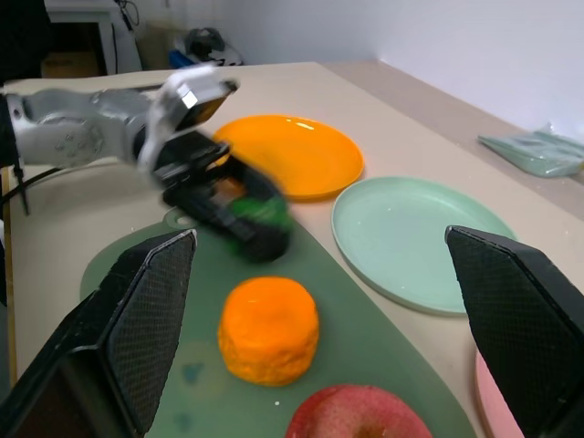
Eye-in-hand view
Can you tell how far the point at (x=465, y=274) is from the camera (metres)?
Depth: 0.090 m.
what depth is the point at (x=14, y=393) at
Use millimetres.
The camera is 51 mm from the point at (x=14, y=393).
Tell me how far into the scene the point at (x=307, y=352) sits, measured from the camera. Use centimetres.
Its depth is about 23.3 cm.
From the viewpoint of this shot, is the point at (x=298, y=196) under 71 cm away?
yes
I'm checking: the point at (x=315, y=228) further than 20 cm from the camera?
yes
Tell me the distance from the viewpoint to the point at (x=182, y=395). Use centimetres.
The camera is 23.6 cm from the point at (x=182, y=395).
